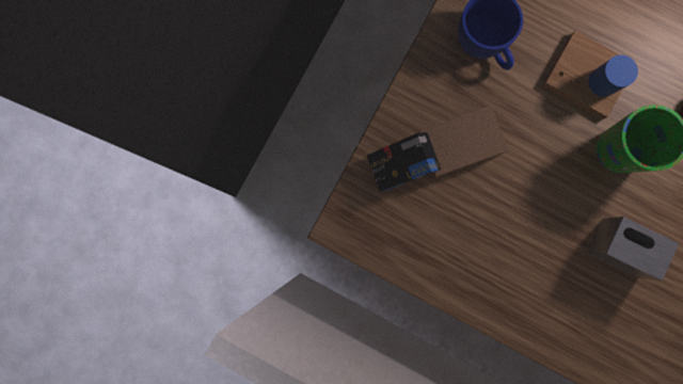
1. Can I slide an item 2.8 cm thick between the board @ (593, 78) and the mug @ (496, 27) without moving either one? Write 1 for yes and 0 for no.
1
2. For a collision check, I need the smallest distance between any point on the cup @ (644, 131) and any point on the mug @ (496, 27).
16.1 cm
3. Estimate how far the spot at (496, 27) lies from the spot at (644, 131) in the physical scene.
25.9 cm
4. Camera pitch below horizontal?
85°
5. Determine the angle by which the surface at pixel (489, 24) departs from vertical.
90°
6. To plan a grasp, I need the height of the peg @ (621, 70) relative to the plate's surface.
5.9 cm
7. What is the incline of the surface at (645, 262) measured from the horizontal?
0°
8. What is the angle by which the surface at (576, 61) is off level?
0°
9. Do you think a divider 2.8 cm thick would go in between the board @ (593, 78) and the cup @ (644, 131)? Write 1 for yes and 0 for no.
0
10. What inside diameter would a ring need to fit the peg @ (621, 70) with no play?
4.4 cm
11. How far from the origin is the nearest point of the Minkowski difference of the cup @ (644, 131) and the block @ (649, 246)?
6.4 cm
